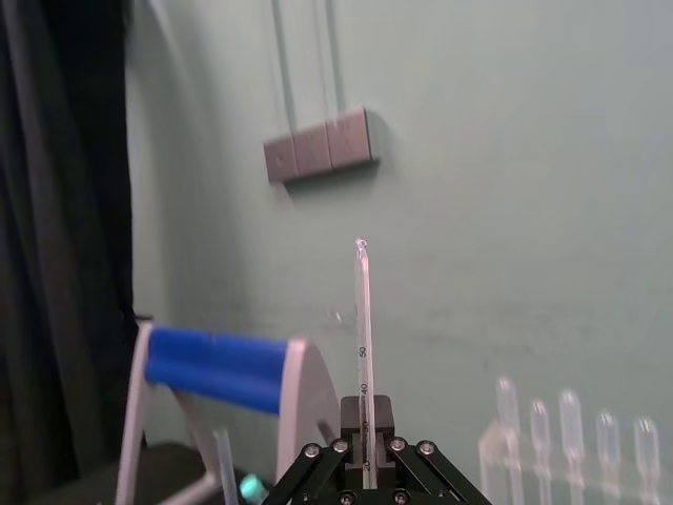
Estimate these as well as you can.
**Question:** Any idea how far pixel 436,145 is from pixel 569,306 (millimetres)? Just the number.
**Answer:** 318

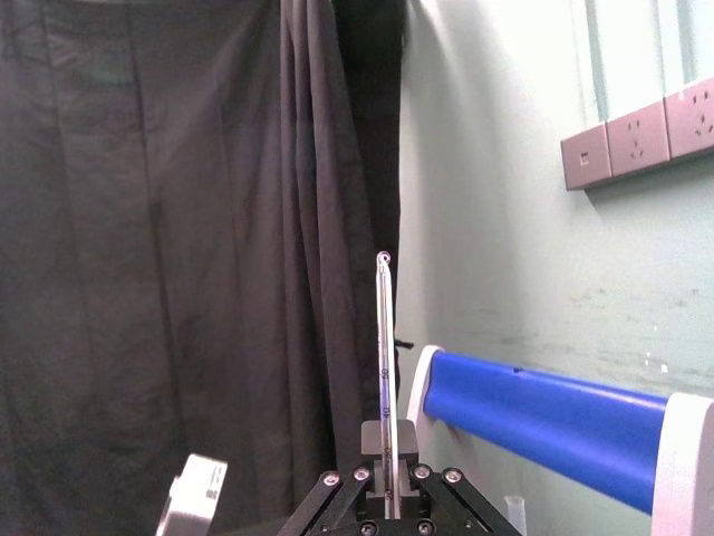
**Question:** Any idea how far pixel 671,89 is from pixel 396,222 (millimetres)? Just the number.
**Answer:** 681

